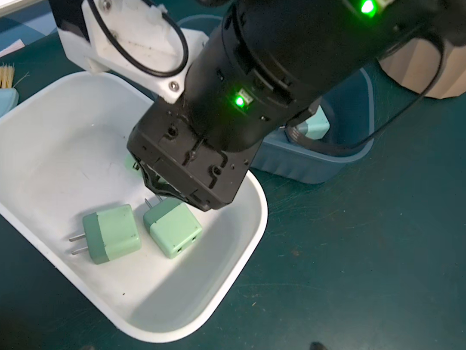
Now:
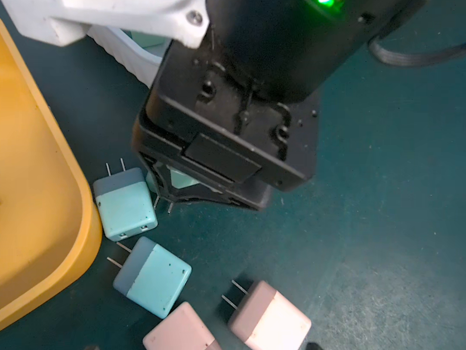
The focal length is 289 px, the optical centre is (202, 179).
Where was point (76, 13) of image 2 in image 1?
moved
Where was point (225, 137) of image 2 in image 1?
moved
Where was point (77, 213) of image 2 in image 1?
out of view
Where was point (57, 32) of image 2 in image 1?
moved
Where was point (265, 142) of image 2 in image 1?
moved
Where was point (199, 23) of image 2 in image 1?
moved
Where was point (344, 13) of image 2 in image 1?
moved
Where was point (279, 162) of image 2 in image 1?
moved
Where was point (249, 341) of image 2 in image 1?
out of view
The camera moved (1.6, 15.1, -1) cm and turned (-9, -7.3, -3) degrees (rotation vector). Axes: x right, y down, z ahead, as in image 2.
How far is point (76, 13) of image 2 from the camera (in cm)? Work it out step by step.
Same point in image 1: it moved, so can't triangulate
Depth by eye ≈ 10.0 cm
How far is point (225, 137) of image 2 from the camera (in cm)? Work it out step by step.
Same point in image 1: it moved, so can't triangulate
Depth by eye ≈ 10.1 cm
